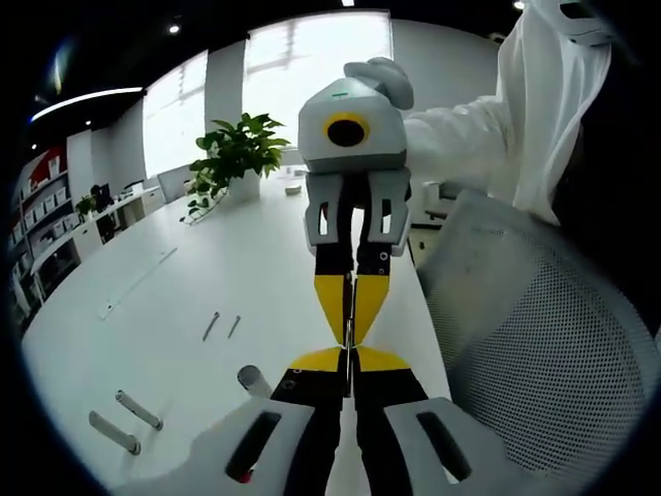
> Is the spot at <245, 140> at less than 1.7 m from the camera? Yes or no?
yes
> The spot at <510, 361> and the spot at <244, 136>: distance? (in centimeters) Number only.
97.0
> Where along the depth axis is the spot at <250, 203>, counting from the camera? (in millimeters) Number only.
781
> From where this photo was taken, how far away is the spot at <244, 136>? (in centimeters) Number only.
70.4
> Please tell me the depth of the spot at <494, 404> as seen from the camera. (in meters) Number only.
0.142
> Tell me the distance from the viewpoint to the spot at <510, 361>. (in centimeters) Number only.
15.9
